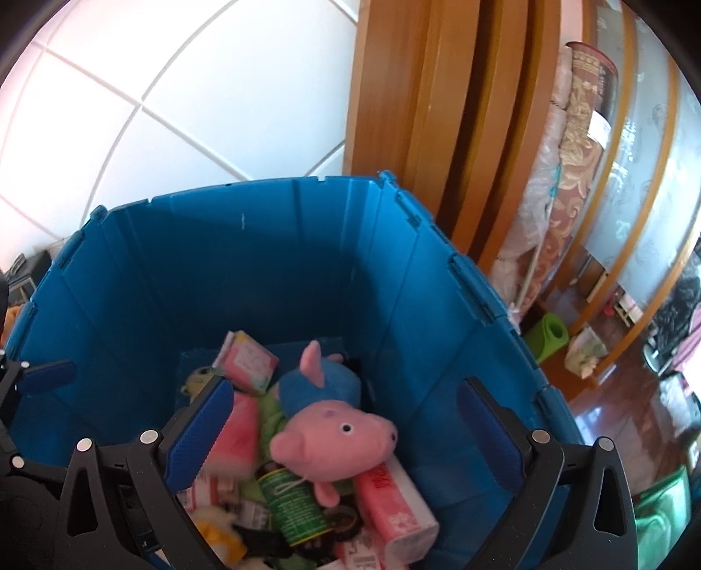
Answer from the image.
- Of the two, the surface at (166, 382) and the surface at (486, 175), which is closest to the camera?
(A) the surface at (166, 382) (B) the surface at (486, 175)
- A
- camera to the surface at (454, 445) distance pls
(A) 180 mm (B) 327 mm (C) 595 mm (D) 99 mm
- A
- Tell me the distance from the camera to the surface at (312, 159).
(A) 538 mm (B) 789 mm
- A
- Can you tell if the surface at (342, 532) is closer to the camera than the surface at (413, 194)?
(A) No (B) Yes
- B
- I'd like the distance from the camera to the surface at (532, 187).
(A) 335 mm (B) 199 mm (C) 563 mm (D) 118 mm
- C
